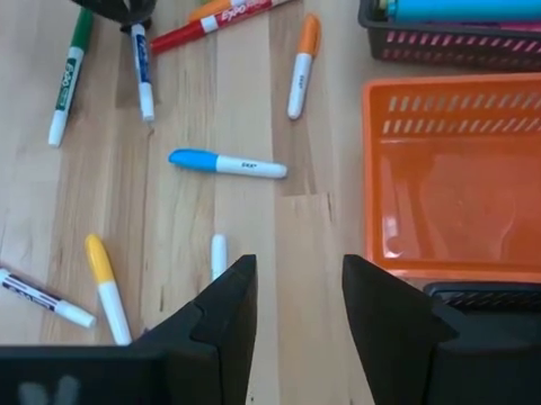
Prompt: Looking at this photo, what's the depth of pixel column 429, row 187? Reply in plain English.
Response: About 0.25 m.

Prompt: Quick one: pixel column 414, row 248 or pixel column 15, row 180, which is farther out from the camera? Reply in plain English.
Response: Pixel column 15, row 180 is further.

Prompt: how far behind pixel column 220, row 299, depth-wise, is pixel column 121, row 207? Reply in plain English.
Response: Pixel column 121, row 207 is 0.20 m farther back.

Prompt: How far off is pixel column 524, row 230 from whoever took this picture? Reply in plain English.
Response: I'd say 0.23 m.

